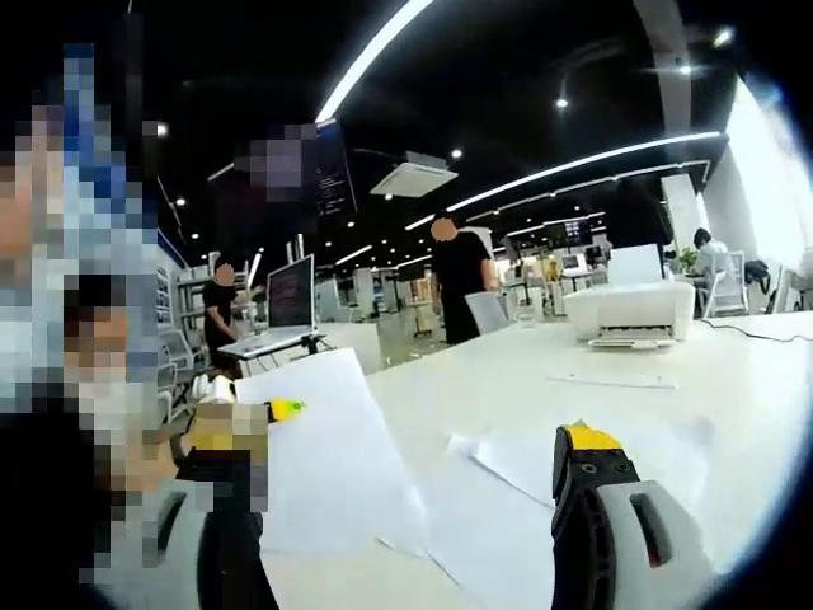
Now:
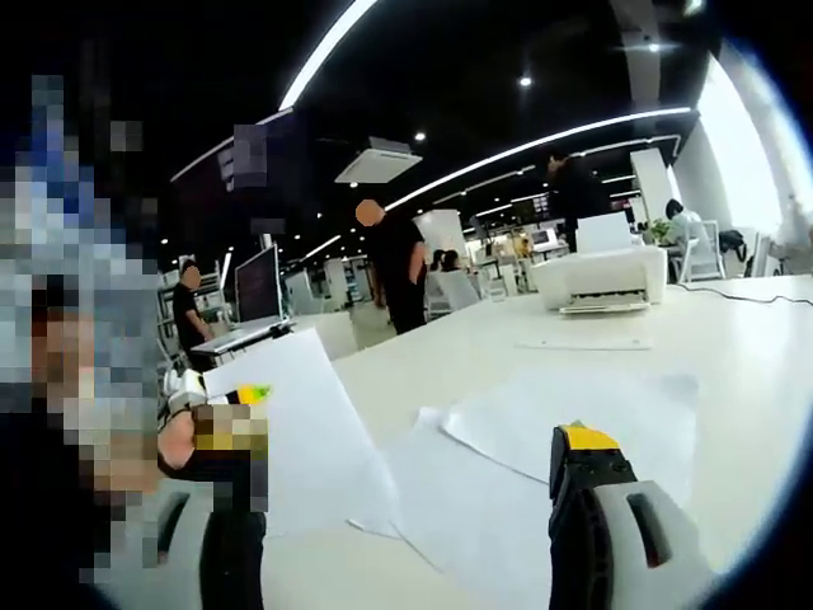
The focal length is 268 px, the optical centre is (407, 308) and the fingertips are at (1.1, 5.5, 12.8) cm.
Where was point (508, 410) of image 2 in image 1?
[536, 443]
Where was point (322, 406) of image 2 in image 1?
[356, 425]
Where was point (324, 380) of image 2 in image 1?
[358, 398]
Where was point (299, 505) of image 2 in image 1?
[330, 519]
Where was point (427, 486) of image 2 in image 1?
[457, 511]
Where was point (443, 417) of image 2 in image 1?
[474, 445]
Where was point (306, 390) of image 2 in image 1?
[341, 409]
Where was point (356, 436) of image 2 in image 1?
[388, 455]
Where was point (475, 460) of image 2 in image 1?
[504, 490]
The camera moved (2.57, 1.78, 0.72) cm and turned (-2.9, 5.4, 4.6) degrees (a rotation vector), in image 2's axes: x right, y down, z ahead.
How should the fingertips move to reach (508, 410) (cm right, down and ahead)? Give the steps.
In image 1: (536, 443)
Lens distortion: too large to triangulate
Depth ≈ 30.8 cm
Right of the camera ≈ 12.9 cm
Down from the camera ≈ 13.1 cm
From the fingertips = (right, down, depth) - fingertips = (12.9, 13.1, 30.8) - (1.1, 5.5, 12.8) = (11.8, 7.6, 18.0) cm
Between the fingers? no
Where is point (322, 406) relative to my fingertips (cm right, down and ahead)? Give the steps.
In image 1: (356, 425)
Lens distortion: too large to triangulate
Depth ≈ 32.3 cm
Right of the camera ≈ -11.2 cm
Down from the camera ≈ 12.8 cm
From the fingertips = (right, down, depth) - fingertips = (-11.2, 12.8, 32.3) - (1.1, 5.5, 12.8) = (-12.3, 7.3, 19.5) cm
Between the fingers? no
